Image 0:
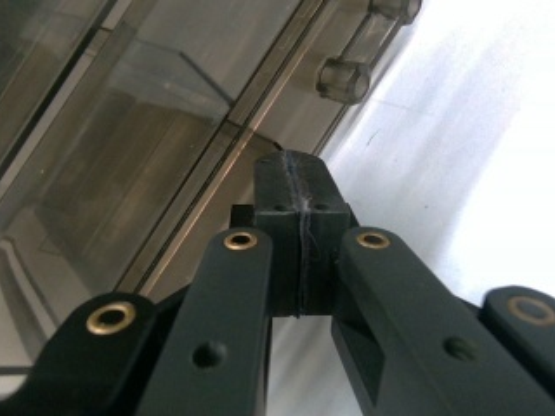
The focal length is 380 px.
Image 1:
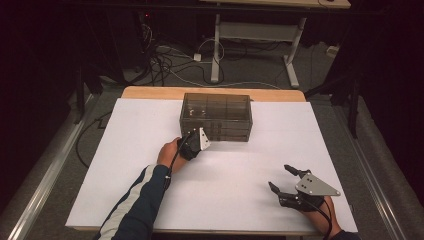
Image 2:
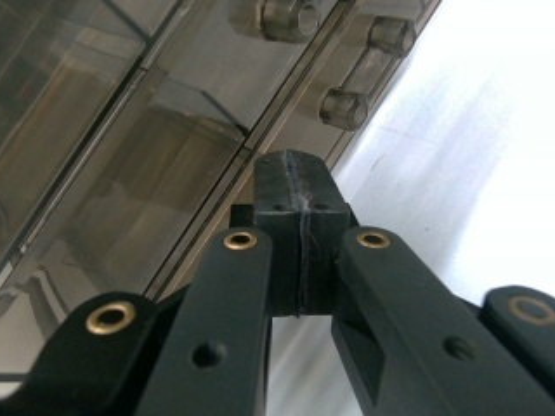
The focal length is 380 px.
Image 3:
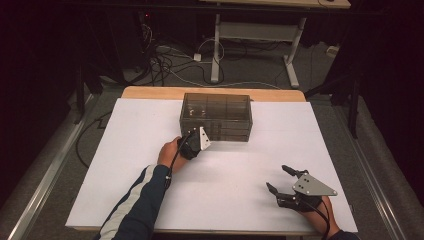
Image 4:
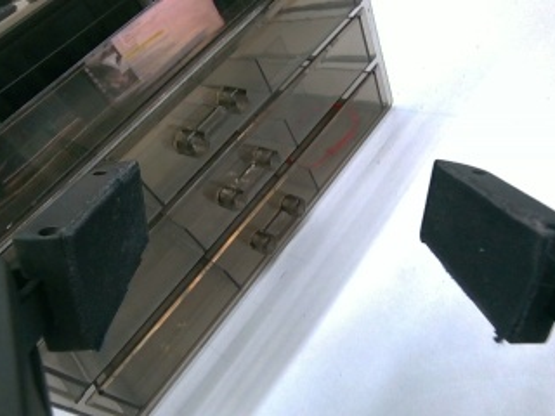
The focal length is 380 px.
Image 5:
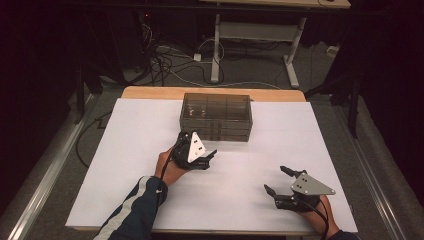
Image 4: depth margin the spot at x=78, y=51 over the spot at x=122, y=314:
1228 mm
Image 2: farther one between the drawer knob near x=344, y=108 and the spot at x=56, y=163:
The drawer knob near x=344, y=108
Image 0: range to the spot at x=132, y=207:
77 mm
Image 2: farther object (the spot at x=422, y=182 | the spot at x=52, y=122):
The spot at x=422, y=182
